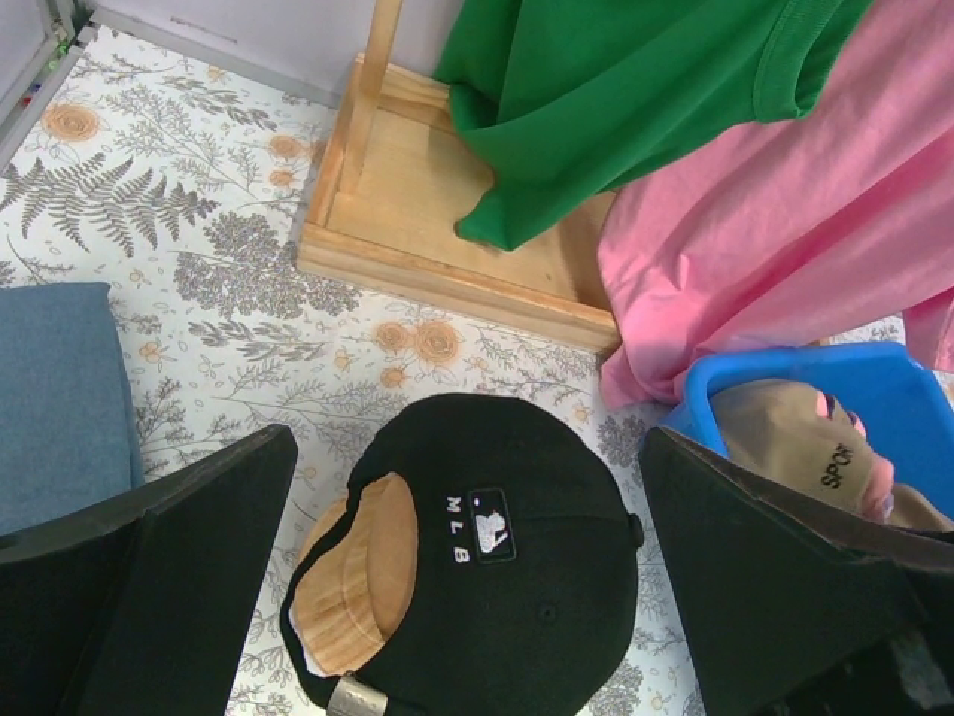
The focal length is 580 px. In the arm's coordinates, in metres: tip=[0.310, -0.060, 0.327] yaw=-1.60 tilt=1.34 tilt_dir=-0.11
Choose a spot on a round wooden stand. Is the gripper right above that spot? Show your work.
Round wooden stand: at (359, 573)
Spot straight below the gripper: (379, 516)
Error right in the image ≈ -0.004 m
Error up in the image ≈ -0.022 m
Image right, in the arm's axes = (cos(yaw), sin(yaw)) = (cos(-1.60), sin(-1.60)) = (-0.029, -1.000)
Image up, in the arm's axes = (-sin(yaw), cos(yaw)) = (1.000, -0.029)
Move = error right × image right + error up × image up = -0.004 × (-0.029, -1.000) + (-0.022) × (1.000, -0.029) = (-0.022, 0.005) m
New position = tip + move = (0.310, -0.060) + (-0.022, 0.005) = (0.288, -0.055) m
Distance to move = √((-0.022)² + 0.005²) = 0.023 m
Lined up (within 0.02 m)? 0.023 ≥ 0.02, so no
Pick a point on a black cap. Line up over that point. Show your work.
Black cap: at (500, 598)
Spot straight below the gripper: (379, 516)
Error right in the image ≈ 0.044 m
Error up in the image ≈ -0.032 m
Image right, in the arm's axes = (cos(yaw), sin(yaw)) = (cos(-1.60), sin(-1.60)) = (-0.029, -1.000)
Image up, in the arm's axes = (-sin(yaw), cos(yaw)) = (1.000, -0.029)
Move = error right × image right + error up × image up = 0.044 × (-0.029, -1.000) + (-0.032) × (1.000, -0.029) = (-0.033, -0.043) m
New position = tip + move = (0.310, -0.060) + (-0.033, -0.043) = (0.277, -0.103) m
Distance to move = √((-0.033)² + (-0.043)²) = 0.054 m
Lined up before moving (within 0.02 m)? 0.054 ≥ 0.02, so no
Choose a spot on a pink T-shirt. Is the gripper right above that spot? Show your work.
Pink T-shirt: at (775, 224)
Spot straight below the gripper: (379, 516)
Error right in the image ≈ 0.297 m
Error up in the image ≈ 0.250 m
Image right, in the arm's axes = (cos(yaw), sin(yaw)) = (cos(-1.60), sin(-1.60)) = (-0.029, -1.000)
Image up, in the arm's axes = (-sin(yaw), cos(yaw)) = (1.000, -0.029)
Move = error right × image right + error up × image up = 0.297 × (-0.029, -1.000) + 0.250 × (1.000, -0.029) = (0.241, -0.304) m
New position = tip + move = (0.310, -0.060) + (0.241, -0.304) = (0.551, -0.364) m
Distance to move = √(0.241² + (-0.304)²) = 0.388 m
Lined up (within 0.02 m)? 0.388 ≥ 0.02, so no
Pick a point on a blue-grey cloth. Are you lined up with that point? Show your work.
Blue-grey cloth: at (52, 404)
Spot straight below the gripper: (379, 516)
Error right in the image ≈ -0.186 m
Error up in the image ≈ 0.093 m
Image right, in the arm's axes = (cos(yaw), sin(yaw)) = (cos(-1.60), sin(-1.60)) = (-0.029, -1.000)
Image up, in the arm's axes = (-sin(yaw), cos(yaw)) = (1.000, -0.029)
Move = error right × image right + error up × image up = -0.186 × (-0.029, -1.000) + 0.093 × (1.000, -0.029) = (0.098, 0.183) m
New position = tip + move = (0.310, -0.060) + (0.098, 0.183) = (0.408, 0.123) m
Distance to move = √(0.098² + 0.183²) = 0.208 m
Lined up (within 0.02 m)? 0.208 ≥ 0.02, so no
